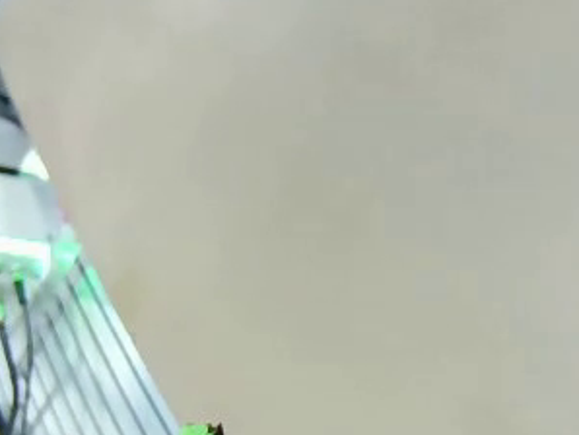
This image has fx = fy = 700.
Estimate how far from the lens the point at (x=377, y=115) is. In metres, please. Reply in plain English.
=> From where the picture was taken, the point at (x=377, y=115) is about 0.402 m away.
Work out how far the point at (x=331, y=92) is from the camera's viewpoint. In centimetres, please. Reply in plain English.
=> From where the picture was taken, the point at (x=331, y=92) is about 43.2 cm away.
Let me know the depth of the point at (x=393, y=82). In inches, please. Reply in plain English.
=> The distance between the lens and the point at (x=393, y=82) is 15.8 in.
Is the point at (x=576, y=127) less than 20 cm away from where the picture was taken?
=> No
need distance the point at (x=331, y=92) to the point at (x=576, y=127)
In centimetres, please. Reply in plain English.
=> Measured point to point, the point at (x=331, y=92) and the point at (x=576, y=127) are 16.3 cm apart.
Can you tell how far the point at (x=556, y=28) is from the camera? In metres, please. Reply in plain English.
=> The z-distance from the camera to the point at (x=556, y=28) is 0.338 m.
